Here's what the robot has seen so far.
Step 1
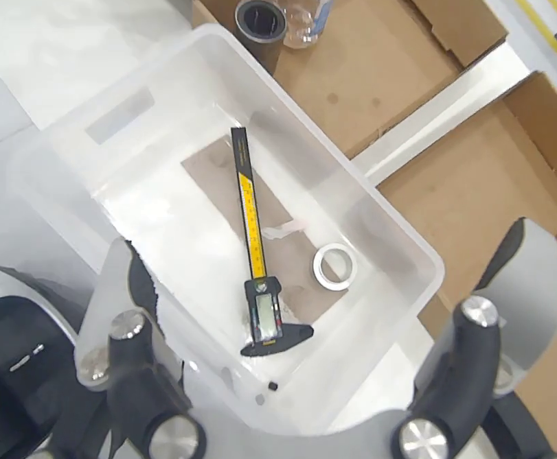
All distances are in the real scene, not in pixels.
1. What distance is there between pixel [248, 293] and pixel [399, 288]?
15.0 centimetres
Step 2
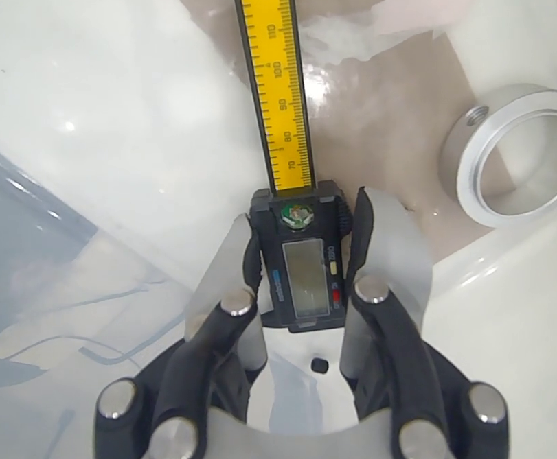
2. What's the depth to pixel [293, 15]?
8.4 centimetres
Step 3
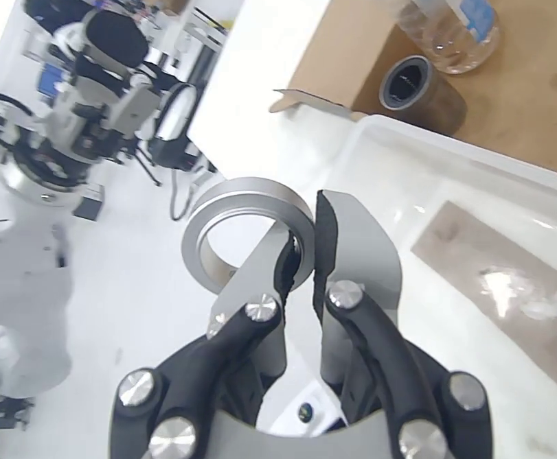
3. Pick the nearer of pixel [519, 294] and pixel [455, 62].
Pixel [519, 294]
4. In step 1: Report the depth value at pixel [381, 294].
35.0 centimetres
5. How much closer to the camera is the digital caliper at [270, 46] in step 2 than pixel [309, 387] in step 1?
22.2 centimetres
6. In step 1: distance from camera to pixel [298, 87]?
38.3 centimetres
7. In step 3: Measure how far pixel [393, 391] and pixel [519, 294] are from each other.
22.8 centimetres
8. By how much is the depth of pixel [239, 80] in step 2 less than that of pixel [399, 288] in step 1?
22.1 centimetres
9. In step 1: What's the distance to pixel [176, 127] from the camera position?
34.8 centimetres
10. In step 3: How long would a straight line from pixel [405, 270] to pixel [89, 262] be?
487.7 centimetres
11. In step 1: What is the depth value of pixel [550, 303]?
7.4 centimetres
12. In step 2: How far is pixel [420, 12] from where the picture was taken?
9.0 centimetres
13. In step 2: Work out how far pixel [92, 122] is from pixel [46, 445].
23.8 centimetres
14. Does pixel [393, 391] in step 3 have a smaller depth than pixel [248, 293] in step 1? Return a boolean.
True
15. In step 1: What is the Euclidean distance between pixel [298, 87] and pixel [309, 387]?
32.6 centimetres
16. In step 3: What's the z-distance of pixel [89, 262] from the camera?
443.4 centimetres
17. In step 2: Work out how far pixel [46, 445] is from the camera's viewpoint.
22.7 centimetres
